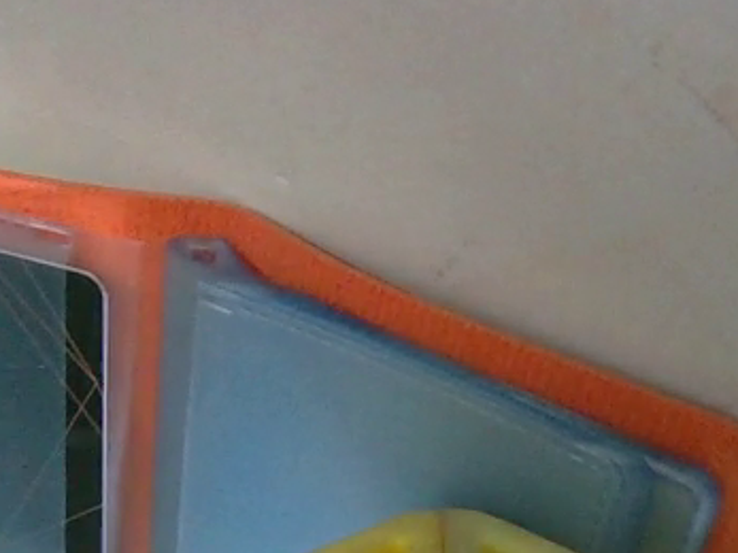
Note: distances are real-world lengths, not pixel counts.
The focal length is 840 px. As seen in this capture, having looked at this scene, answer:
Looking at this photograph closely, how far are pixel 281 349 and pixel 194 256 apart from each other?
0.02 metres

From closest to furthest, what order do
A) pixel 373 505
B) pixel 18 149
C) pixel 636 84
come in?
pixel 636 84, pixel 373 505, pixel 18 149

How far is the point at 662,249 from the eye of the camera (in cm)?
8.0

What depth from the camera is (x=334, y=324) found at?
0.318 feet

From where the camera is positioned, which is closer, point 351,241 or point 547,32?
point 547,32

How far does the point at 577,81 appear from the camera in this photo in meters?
0.08

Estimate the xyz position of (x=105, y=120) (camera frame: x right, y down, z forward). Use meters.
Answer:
(-0.037, -0.022, 0.119)

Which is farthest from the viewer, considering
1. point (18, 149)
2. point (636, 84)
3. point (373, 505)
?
point (18, 149)

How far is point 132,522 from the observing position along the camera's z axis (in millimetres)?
121

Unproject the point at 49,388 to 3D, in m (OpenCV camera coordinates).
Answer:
(-0.043, 0.015, 0.116)

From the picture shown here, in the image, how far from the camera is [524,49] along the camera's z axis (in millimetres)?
81

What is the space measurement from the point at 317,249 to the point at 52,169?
0.05 m

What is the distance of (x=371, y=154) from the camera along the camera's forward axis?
96 millimetres

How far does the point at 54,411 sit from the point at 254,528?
0.105 feet

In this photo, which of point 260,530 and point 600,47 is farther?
point 260,530

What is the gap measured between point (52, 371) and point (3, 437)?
0.051 feet

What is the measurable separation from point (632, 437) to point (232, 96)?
6.2 cm

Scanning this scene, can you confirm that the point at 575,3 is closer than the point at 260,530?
Yes

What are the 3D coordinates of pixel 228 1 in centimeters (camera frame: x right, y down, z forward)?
(-1.7, -3.3, 10.0)

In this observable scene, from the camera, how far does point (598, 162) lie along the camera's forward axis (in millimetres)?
81

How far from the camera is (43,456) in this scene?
12.1cm

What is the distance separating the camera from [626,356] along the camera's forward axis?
8.6 cm

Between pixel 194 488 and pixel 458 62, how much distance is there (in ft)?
0.22
